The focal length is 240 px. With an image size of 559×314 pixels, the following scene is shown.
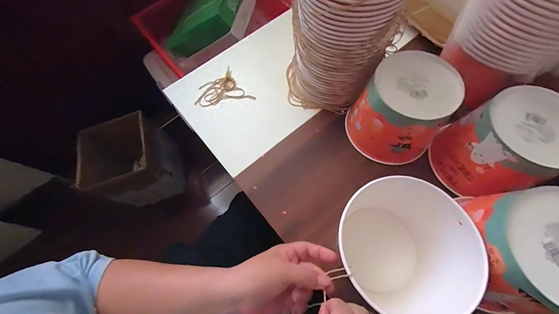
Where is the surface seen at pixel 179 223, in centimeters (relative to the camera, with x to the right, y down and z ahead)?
(-47.8, 31.7, 116.1)

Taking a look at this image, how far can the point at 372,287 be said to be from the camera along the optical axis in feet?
1.190

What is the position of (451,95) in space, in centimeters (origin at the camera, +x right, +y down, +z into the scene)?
(25.7, -9.2, 36.3)

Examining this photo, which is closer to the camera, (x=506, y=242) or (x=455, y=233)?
(x=506, y=242)

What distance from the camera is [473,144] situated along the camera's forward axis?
0.372 meters

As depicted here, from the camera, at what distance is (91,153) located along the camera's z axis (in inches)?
37.02

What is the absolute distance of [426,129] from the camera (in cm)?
37.0

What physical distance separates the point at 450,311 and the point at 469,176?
22.6 centimetres

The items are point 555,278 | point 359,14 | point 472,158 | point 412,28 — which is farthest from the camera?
point 412,28

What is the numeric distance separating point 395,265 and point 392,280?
21mm

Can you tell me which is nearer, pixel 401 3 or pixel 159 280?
pixel 159 280

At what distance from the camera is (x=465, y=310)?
25.7cm

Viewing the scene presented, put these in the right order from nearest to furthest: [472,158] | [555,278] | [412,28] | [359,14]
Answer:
[555,278]
[359,14]
[472,158]
[412,28]

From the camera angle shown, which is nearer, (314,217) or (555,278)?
(555,278)

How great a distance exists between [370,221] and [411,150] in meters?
0.154

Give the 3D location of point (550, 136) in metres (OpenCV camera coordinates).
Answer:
(0.373, -0.028, 0.333)

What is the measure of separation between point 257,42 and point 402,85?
374 millimetres

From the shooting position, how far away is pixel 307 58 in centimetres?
44.2

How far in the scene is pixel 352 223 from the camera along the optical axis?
388 mm

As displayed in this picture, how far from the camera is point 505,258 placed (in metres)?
0.264

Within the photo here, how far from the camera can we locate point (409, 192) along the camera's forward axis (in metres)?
0.343

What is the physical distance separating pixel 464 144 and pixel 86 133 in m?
1.105

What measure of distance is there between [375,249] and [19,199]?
1.307m
